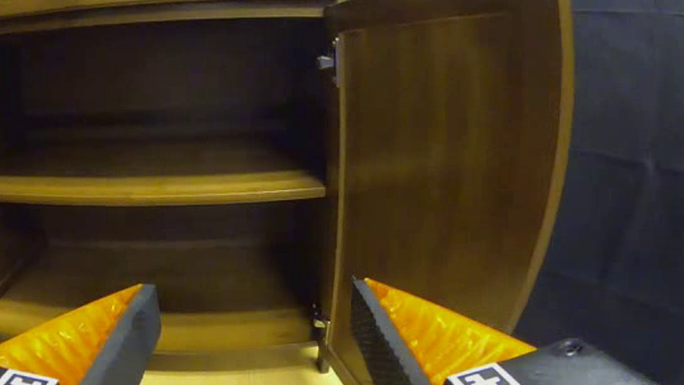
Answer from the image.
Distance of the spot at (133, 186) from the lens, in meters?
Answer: approx. 0.421 m
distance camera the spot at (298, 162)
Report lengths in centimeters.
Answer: approx. 56.0 cm
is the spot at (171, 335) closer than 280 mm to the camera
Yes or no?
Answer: no
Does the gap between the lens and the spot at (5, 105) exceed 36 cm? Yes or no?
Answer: yes
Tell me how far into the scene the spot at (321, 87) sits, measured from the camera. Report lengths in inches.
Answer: approx. 18.2 in
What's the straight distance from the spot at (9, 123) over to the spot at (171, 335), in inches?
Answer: approx. 19.7 in
